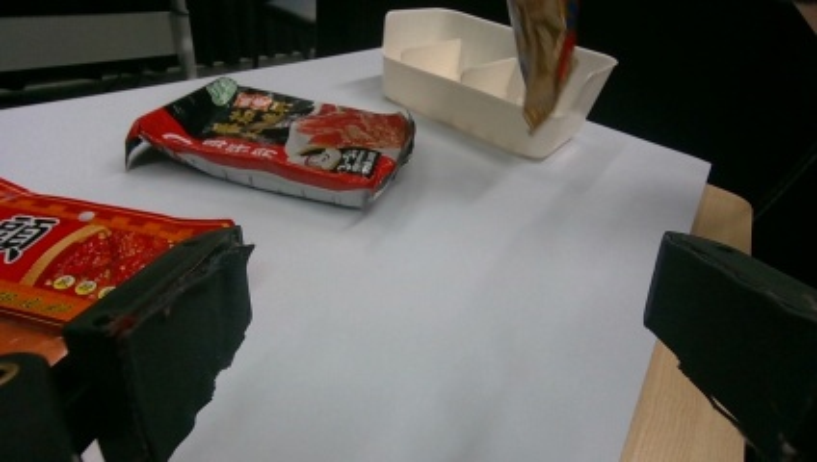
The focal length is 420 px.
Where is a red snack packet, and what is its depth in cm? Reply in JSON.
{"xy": [288, 145], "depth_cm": 32.0}
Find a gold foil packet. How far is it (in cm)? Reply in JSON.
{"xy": [542, 33], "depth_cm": 26.7}
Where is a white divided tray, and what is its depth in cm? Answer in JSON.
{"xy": [446, 87], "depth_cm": 43.5}
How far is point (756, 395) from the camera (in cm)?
6.8
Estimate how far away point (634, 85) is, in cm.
72.5
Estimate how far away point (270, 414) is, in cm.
17.7
